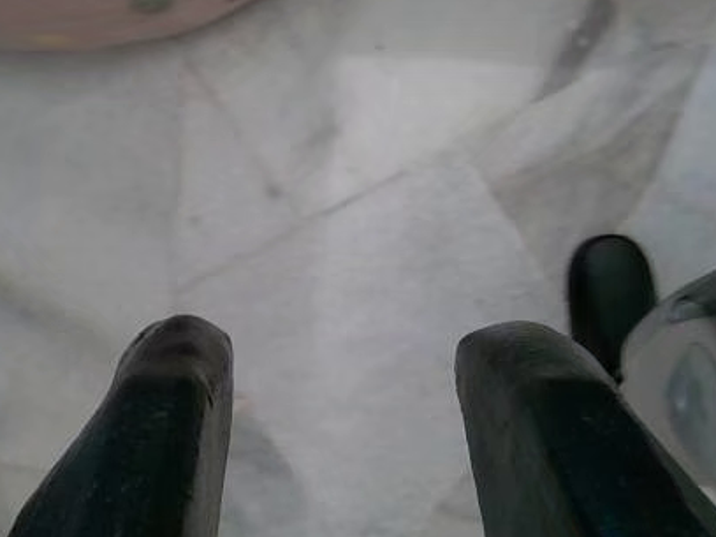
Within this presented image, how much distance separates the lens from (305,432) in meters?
0.661

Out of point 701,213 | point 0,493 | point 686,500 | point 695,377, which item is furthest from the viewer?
point 0,493

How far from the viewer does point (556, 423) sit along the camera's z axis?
70mm

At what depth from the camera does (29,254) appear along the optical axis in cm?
68.8

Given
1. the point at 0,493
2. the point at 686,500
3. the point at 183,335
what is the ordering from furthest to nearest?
the point at 0,493 > the point at 183,335 > the point at 686,500

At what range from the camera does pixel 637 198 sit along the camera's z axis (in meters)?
0.624

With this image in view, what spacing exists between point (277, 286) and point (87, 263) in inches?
7.59

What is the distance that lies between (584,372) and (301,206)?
58.2 cm

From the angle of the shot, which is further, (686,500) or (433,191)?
(433,191)

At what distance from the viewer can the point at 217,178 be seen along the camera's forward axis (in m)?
0.660

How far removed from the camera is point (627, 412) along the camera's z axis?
72mm

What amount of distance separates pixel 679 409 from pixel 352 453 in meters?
0.366

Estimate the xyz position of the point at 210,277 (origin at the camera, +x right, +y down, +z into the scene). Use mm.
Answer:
(-140, 8, 667)

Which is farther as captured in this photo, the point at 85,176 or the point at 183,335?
the point at 85,176

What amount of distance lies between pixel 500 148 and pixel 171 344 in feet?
1.900

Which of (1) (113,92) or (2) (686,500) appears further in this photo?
(1) (113,92)

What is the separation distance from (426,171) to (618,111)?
0.164 metres

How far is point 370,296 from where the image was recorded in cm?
64.9

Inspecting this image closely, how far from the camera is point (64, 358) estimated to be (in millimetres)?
692

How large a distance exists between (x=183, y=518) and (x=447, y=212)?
1.941 ft

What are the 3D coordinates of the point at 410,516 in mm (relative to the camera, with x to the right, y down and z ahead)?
(49, 229, 654)

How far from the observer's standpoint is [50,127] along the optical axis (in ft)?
2.205

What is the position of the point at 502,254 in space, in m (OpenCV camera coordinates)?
(0.125, -0.012, 0.636)
